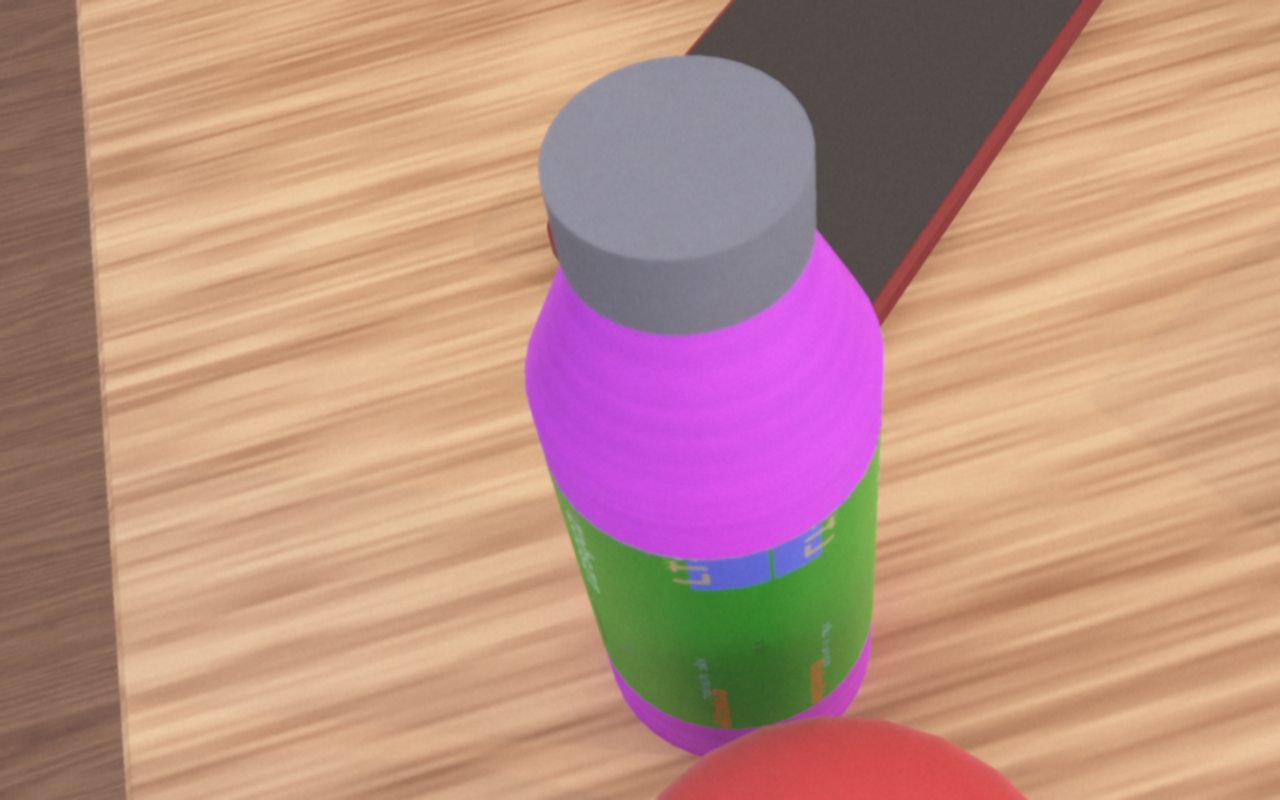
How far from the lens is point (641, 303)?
0.155 m

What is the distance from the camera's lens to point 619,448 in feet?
0.565

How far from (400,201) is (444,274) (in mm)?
25

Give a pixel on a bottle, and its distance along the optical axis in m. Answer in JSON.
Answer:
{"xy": [708, 400], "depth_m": 0.165}

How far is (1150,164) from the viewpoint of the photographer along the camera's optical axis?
30.7cm

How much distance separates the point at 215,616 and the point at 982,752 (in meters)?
0.141

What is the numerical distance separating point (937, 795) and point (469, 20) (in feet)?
0.794

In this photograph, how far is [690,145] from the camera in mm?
156

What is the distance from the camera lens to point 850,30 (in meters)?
0.328

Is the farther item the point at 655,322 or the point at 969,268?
the point at 969,268

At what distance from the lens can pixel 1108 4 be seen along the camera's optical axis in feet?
1.100

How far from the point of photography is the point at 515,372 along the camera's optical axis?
0.295m

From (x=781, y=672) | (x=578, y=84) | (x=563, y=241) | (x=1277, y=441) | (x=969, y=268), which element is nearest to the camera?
(x=563, y=241)

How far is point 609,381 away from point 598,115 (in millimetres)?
30

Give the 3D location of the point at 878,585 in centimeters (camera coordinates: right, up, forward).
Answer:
(4.3, -3.3, 26.0)

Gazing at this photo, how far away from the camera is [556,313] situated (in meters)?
0.174

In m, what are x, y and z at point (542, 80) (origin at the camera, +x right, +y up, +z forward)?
(-0.023, 0.076, 0.342)
